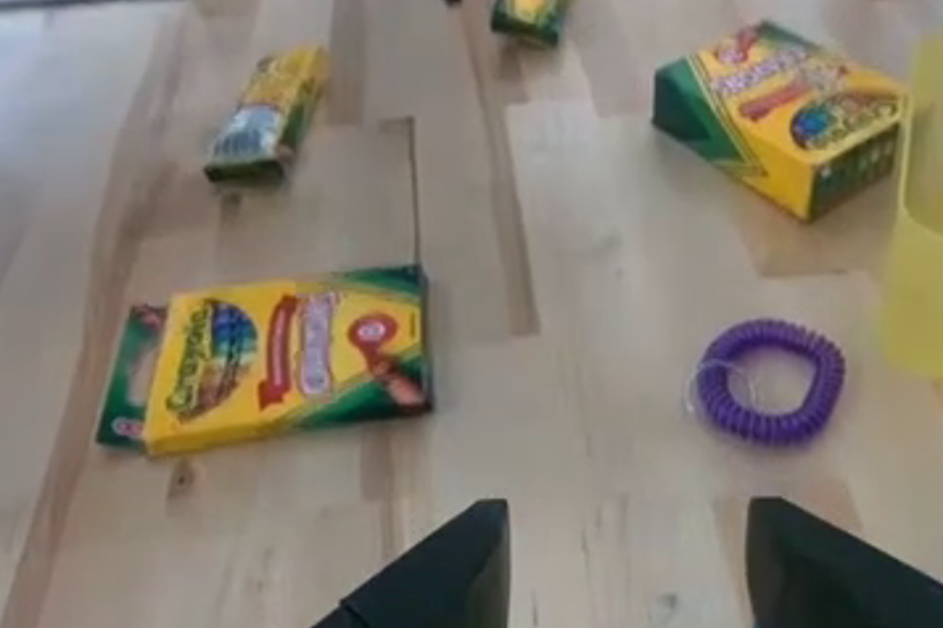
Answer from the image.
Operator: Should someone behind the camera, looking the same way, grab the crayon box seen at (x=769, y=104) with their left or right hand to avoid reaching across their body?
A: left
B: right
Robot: B
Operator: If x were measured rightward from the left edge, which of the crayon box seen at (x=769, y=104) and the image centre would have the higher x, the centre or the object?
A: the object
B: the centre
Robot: A
